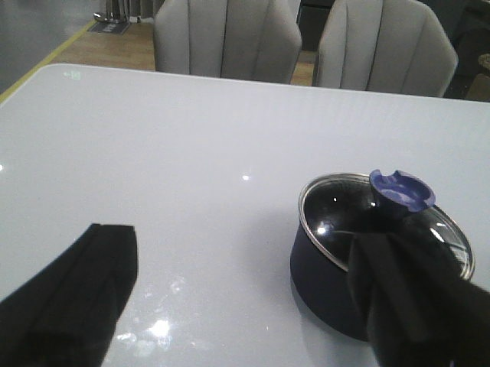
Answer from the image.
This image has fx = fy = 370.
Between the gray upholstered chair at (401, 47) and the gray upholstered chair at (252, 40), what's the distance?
~512 mm.
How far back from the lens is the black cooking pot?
~388 mm.
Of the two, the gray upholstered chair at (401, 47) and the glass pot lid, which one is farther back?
The gray upholstered chair.
